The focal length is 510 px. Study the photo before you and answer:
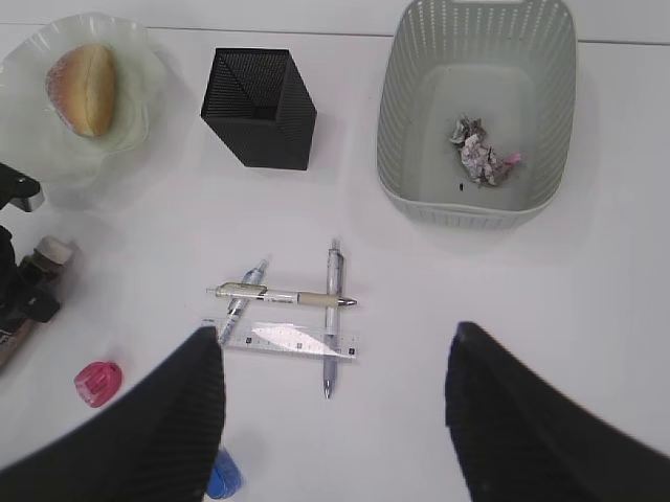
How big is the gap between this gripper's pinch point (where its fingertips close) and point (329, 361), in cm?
36.5

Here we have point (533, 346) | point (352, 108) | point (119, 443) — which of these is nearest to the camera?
point (119, 443)

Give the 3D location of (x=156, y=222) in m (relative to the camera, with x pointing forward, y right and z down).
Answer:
(0.563, -0.197, -0.010)

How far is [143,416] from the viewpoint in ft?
0.26

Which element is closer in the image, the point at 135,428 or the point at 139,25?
the point at 135,428

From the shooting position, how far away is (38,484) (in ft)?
0.20

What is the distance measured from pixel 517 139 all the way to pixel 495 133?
0.072ft

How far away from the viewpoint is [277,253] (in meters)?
0.52

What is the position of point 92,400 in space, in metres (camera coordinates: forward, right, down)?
(0.493, -0.233, 0.161)

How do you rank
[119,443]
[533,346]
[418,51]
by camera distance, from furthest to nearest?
1. [418,51]
2. [533,346]
3. [119,443]

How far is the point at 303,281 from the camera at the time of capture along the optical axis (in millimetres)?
510

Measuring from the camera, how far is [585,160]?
1.613 ft

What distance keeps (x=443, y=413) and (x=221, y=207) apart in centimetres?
30.4

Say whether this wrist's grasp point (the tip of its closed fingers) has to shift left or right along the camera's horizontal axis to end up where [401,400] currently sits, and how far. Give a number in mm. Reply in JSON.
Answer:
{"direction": "right", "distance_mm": 59}

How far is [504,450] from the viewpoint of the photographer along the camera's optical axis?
0.09 metres

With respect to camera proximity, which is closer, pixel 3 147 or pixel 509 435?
pixel 509 435

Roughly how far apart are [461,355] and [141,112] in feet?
1.80

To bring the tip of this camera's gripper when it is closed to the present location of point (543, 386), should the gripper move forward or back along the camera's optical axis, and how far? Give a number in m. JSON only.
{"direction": "back", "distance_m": 0.032}

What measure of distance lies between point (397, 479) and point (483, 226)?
0.23 meters

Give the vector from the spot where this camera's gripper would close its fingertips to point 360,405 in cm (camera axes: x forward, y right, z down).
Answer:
(34.5, 2.2, 13.2)

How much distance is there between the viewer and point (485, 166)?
49.1 cm

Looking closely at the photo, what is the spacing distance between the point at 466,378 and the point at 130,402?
0.205 ft

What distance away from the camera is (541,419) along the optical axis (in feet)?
0.26

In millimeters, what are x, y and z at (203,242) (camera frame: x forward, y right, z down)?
(545, -142, 11)

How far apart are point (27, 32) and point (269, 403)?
0.58 metres

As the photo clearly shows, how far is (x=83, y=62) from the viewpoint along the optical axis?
569 millimetres

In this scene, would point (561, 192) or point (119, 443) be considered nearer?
point (119, 443)
